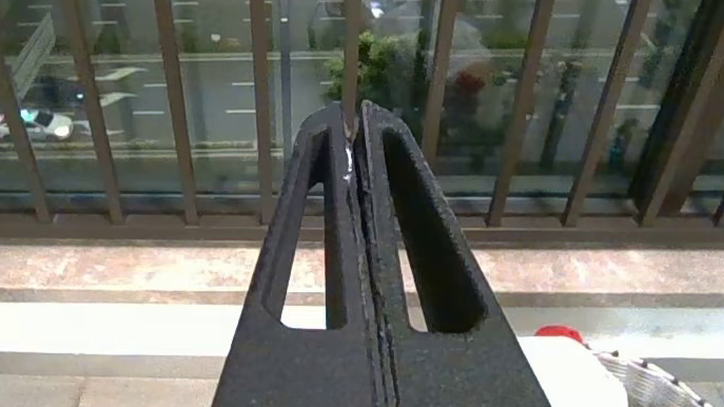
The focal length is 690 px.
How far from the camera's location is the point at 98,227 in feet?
3.682

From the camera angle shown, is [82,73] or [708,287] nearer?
[82,73]

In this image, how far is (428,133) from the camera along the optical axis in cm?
105.3

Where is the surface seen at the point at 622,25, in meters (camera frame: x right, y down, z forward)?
(0.351, -0.245, 0.978)

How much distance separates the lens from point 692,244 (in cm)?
122.0

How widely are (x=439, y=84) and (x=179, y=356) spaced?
2.224 feet

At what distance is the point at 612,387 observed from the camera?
0.917 metres

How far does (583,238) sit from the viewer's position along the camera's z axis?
120.1 cm

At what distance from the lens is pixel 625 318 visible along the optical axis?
1259mm

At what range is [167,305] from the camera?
3.874ft

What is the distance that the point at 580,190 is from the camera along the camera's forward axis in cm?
116.3

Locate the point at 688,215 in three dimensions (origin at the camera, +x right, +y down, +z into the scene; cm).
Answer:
(54.0, 1.7, 123.0)

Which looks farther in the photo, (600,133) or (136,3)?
(600,133)

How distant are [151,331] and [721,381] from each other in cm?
104.7

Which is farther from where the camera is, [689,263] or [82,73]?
[689,263]

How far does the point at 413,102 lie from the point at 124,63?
1.392 feet

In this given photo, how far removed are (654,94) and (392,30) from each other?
426 mm

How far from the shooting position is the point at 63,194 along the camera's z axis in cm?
112.3

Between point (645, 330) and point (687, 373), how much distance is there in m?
0.154

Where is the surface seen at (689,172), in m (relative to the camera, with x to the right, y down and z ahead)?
(0.515, -0.052, 1.165)

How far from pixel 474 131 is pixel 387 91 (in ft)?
0.543
